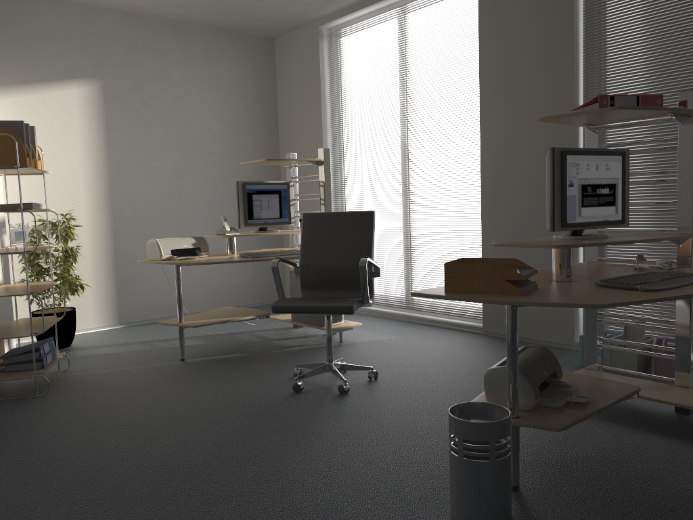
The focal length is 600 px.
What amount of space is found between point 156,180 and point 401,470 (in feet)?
14.5

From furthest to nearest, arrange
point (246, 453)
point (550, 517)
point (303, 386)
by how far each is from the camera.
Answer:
point (303, 386)
point (246, 453)
point (550, 517)

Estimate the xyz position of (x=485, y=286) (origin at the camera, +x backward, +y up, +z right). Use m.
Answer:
(-2.25, -0.10, 0.52)

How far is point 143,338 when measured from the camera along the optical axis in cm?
519

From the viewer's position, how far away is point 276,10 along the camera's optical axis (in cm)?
581

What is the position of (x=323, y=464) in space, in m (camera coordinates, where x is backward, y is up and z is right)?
(-2.53, -0.86, -0.10)

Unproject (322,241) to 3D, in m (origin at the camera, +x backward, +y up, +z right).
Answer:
(-3.88, 0.12, -0.16)

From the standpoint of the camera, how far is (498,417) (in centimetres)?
211

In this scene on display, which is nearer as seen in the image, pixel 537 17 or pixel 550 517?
pixel 550 517

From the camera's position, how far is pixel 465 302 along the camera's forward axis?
16.8 feet

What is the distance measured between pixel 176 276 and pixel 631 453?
307cm

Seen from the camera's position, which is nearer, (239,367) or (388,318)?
(239,367)

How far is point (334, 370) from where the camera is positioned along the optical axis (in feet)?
11.9

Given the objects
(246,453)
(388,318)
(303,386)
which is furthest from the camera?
(388,318)

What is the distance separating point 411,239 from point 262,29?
9.25 ft

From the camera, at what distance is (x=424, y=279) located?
5.46 m

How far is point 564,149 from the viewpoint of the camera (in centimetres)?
270

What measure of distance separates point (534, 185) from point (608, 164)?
5.33ft

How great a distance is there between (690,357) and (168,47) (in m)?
5.27

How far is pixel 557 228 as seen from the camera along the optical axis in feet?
8.89

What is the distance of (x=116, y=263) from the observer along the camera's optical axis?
5725 millimetres

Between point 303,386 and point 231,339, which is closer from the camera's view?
point 303,386

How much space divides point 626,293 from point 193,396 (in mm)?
2440
